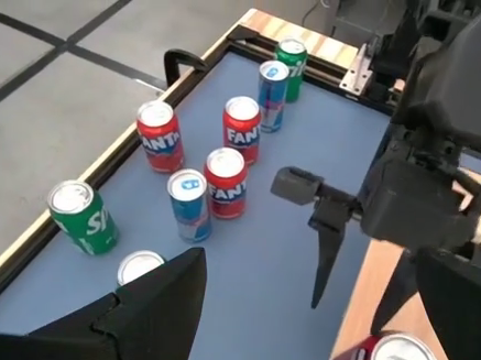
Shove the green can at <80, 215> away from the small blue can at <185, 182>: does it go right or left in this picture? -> Left.
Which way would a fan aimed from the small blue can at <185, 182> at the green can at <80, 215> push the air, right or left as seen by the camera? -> Left.
